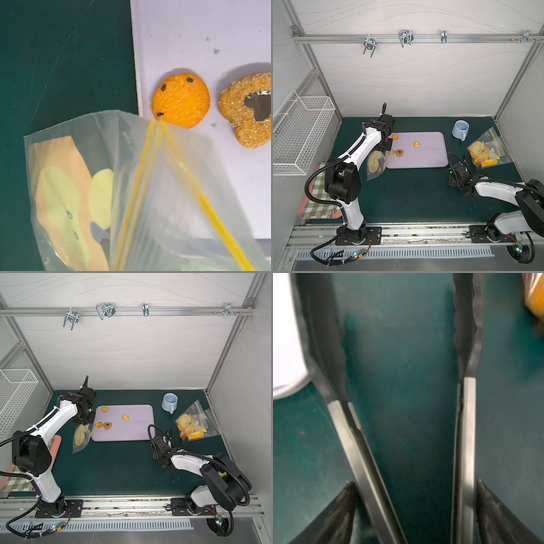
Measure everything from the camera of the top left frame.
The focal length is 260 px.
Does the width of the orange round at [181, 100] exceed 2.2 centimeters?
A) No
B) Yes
B) Yes
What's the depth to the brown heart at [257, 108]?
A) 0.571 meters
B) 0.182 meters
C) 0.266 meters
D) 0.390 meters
B) 0.182 meters
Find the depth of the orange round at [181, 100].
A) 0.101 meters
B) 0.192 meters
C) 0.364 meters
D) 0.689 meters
B) 0.192 meters
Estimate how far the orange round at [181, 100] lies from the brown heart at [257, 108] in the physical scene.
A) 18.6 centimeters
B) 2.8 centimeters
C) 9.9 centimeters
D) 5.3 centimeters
D) 5.3 centimeters
